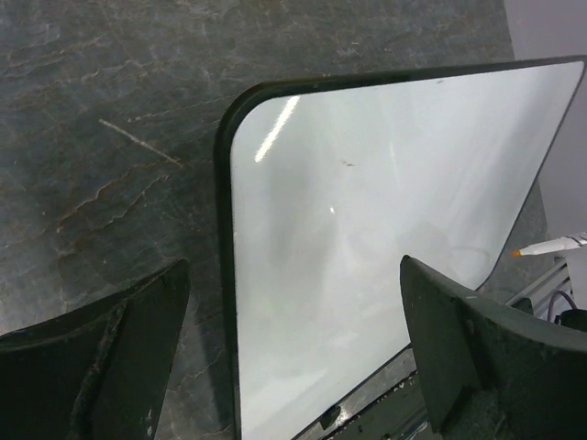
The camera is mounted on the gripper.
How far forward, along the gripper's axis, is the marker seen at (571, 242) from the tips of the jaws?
7.5 centimetres.
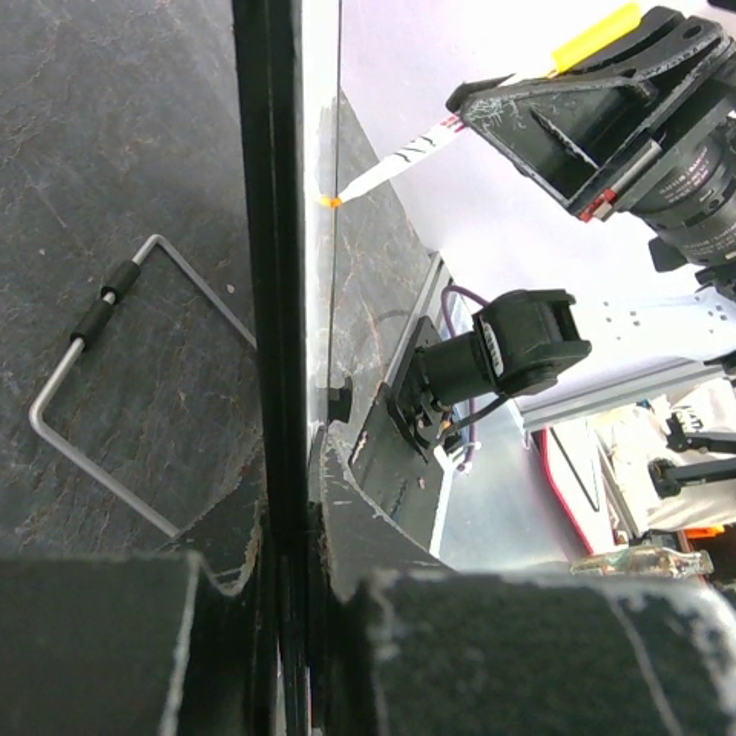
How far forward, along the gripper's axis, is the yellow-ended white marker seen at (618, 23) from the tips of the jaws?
22.5 centimetres.
